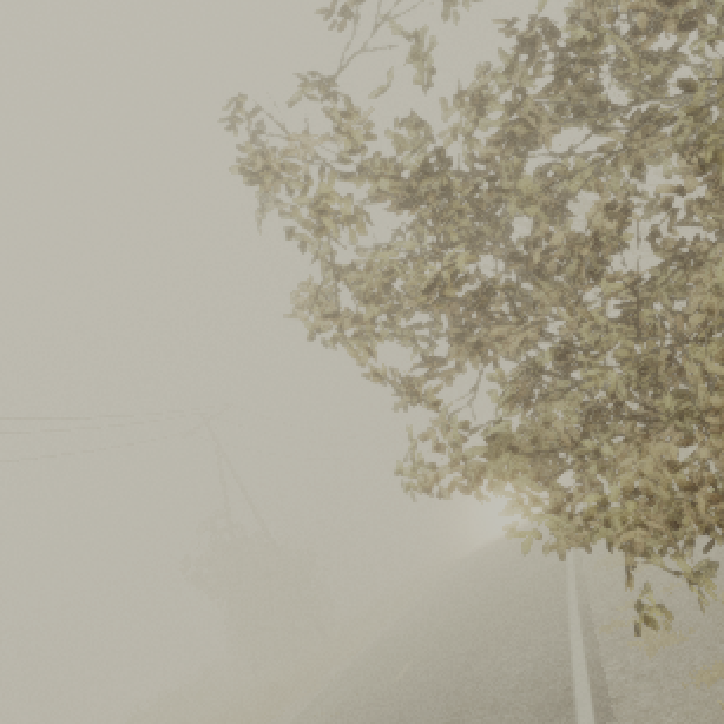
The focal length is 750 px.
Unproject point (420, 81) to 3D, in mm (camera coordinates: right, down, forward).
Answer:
(397, -1871, 5004)

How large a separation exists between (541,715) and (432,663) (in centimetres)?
625

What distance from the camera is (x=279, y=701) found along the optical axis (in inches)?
878

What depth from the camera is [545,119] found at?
4470 mm

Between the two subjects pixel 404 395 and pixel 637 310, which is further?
pixel 404 395

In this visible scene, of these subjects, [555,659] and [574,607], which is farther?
[574,607]

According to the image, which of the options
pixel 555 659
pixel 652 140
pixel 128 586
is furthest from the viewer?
pixel 128 586

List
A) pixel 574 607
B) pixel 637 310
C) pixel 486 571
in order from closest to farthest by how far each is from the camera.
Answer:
pixel 637 310
pixel 574 607
pixel 486 571

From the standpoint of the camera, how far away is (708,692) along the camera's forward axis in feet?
22.6

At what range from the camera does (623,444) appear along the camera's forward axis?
14.1ft

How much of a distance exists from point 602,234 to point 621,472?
1303mm

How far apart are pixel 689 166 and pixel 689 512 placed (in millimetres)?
1788

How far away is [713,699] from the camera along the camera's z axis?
21.9ft

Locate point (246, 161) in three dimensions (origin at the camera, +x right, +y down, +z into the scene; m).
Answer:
(-0.82, -1.42, 5.35)

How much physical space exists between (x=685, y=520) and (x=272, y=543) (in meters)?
32.2

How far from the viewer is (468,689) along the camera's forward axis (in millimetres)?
10703

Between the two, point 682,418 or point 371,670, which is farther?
point 371,670

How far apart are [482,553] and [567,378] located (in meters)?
33.7

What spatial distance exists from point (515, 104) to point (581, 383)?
5.77 ft

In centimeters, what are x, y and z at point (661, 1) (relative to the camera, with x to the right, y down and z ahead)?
(149, -179, 372)

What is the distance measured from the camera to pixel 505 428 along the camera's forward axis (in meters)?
4.69
